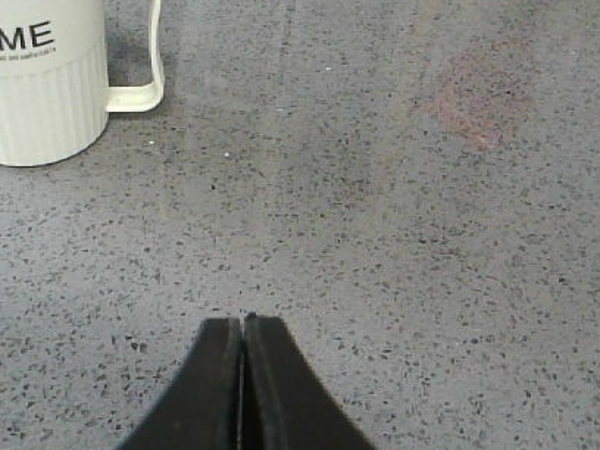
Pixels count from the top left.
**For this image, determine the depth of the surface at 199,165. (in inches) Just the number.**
13.8

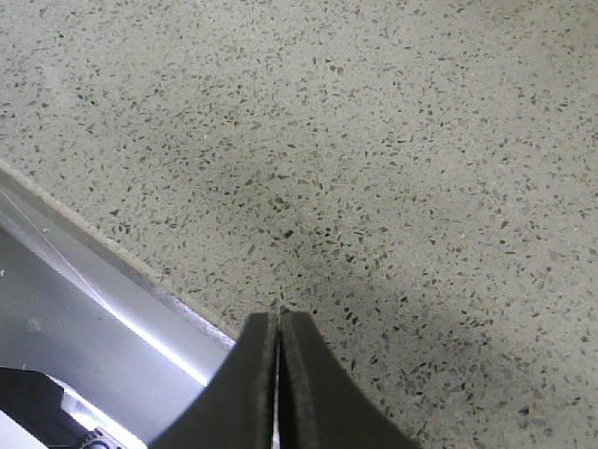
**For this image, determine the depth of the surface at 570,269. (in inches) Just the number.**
8.2

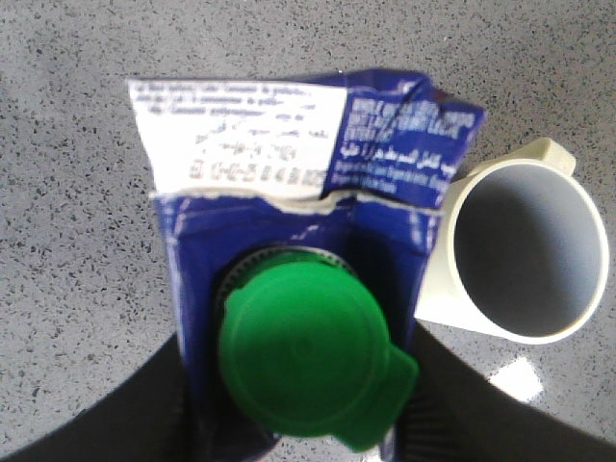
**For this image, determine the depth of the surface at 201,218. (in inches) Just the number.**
3.1

